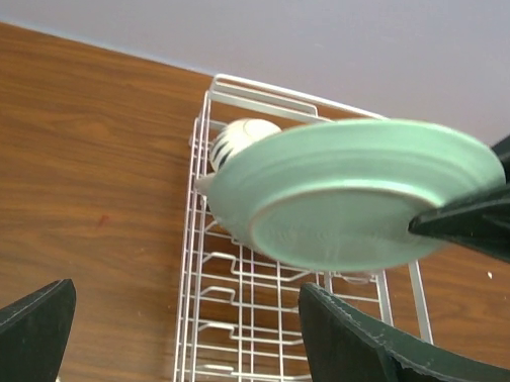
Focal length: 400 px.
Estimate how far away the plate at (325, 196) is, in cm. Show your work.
Actual size ≈ 18.5 cm
Edges: (207, 203), (492, 187)
Apparent size = √((492 − 207)² + (203 − 187)²) = 285 px
Depth = focal length × actual size ÷ apparent size = 400 × 18.5 ÷ 285 = 26.0 cm
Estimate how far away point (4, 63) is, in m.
0.553
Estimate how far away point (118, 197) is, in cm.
51.0
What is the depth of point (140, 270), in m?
0.476
